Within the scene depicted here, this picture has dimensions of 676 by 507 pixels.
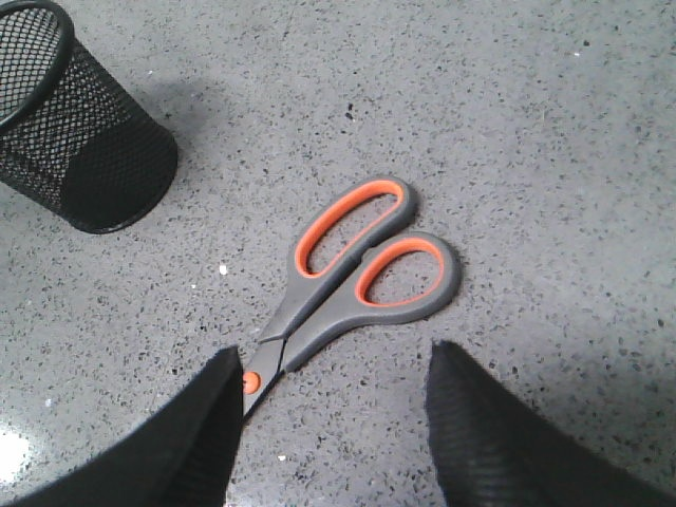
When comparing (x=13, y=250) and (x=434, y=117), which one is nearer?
(x=434, y=117)

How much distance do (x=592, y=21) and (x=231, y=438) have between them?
0.281 m

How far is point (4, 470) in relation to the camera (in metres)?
0.259

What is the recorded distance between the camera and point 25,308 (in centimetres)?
30.0

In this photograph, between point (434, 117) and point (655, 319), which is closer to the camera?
point (655, 319)

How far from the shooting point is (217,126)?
0.322m

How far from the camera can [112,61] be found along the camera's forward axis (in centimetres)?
37.8

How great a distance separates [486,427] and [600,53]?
0.250 meters

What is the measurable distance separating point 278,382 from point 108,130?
0.509 feet

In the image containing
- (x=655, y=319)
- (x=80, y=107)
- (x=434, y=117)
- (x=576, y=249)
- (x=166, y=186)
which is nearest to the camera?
(x=655, y=319)

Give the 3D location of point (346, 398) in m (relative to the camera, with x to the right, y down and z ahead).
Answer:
(0.002, 0.069, 0.228)

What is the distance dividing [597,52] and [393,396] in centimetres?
20.2

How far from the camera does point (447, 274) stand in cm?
22.6

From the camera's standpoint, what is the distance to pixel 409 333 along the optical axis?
233mm

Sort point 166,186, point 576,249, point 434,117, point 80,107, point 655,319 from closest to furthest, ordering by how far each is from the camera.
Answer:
point 655,319 → point 576,249 → point 80,107 → point 434,117 → point 166,186

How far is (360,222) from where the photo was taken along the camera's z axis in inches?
10.44

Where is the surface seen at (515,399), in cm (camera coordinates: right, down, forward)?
(2.9, 2.7, 8.8)

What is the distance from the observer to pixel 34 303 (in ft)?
0.984

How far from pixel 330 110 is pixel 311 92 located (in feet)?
0.067

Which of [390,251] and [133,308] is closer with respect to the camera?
[390,251]

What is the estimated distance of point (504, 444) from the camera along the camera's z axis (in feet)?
0.244

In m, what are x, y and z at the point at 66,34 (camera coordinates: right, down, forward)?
(-0.125, -0.094, 0.236)

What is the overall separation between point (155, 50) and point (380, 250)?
24.3 cm
